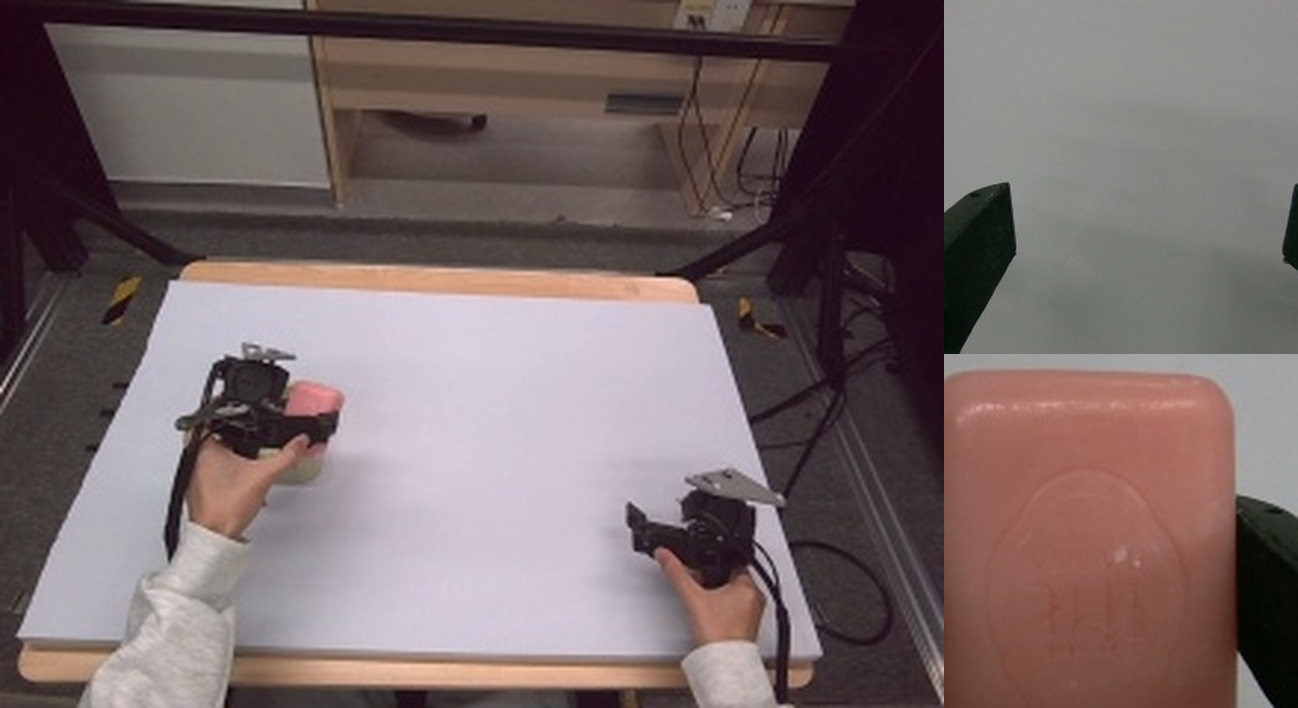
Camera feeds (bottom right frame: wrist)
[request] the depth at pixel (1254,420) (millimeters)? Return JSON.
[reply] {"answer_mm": 257}
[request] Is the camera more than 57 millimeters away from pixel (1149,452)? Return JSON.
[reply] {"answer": true}
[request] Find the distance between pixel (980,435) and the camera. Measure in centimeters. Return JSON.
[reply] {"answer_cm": 7.9}
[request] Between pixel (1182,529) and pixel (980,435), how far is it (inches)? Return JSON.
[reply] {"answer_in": 1.4}
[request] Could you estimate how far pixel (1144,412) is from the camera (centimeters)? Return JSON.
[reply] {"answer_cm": 8.5}
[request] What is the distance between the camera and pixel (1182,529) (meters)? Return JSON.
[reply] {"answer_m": 0.087}
